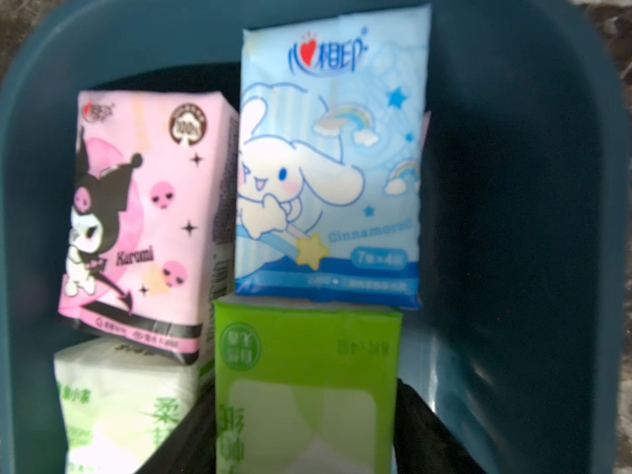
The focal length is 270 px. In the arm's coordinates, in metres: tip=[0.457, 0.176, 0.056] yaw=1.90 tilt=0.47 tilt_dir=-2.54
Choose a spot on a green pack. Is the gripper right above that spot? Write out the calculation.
Green pack: pixel (306, 361)
Going straight down, the gripper lands at: (308, 395)
Error right in the picture ≈ 0.002 m
Error up in the picture ≈ 0.021 m
Picture right, in the arm's axes = (cos(yaw), sin(yaw)) = (cos(1.90), sin(1.90)) = (-0.323, 0.946)
Picture up, in the arm's axes = (-sin(yaw), cos(yaw)) = (-0.946, -0.323)
Move = error right · picture right + error up · picture up = 0.002 · (-0.323, 0.946) + 0.021 · (-0.946, -0.323) = (-0.021, -0.005) m
New position = tip + move = (0.457, 0.176) + (-0.021, -0.005) = (0.436, 0.171) m
Length of the move = √((-0.021)² + (-0.005)²) = 0.022 m
Lined up (within 0.02 m)? 0.022 ≥ 0.02, so no
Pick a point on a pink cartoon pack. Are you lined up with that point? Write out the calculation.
Pink cartoon pack: pixel (151, 236)
Going straight down, the gripper lands at: (308, 395)
Error right in the picture ≈ -0.045 m
Error up in the picture ≈ 0.052 m
Picture right, in the arm's axes = (cos(yaw), sin(yaw)) = (cos(1.90), sin(1.90)) = (-0.323, 0.946)
Picture up, in the arm's axes = (-sin(yaw), cos(yaw)) = (-0.946, -0.323)
Move = error right · picture right + error up · picture up = -0.045 · (-0.323, 0.946) + 0.052 · (-0.946, -0.323) = (-0.035, -0.059) m
New position = tip + move = (0.457, 0.176) + (-0.035, -0.059) = (0.422, 0.117) m
Length of the move = √((-0.035)² + (-0.059)²) = 0.069 m
Lined up (within 0.02 m)? 0.069 ≥ 0.02, so no
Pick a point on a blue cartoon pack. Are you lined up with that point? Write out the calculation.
Blue cartoon pack: pixel (335, 76)
Going straight down, the gripper lands at: (308, 395)
Error right in the picture ≈ 0.010 m
Error up in the picture ≈ 0.093 m
Picture right, in the arm's axes = (cos(yaw), sin(yaw)) = (cos(1.90), sin(1.90)) = (-0.323, 0.946)
Picture up, in the arm's axes = (-sin(yaw), cos(yaw)) = (-0.946, -0.323)
Move = error right · picture right + error up · picture up = 0.010 · (-0.323, 0.946) + 0.093 · (-0.946, -0.323) = (-0.091, -0.021) m
New position = tip + move = (0.457, 0.176) + (-0.091, -0.021) = (0.366, 0.155) m
Length of the move = √((-0.091)² + (-0.021)²) = 0.093 m
Lined up (within 0.02 m)? 0.093 ≥ 0.02, so no
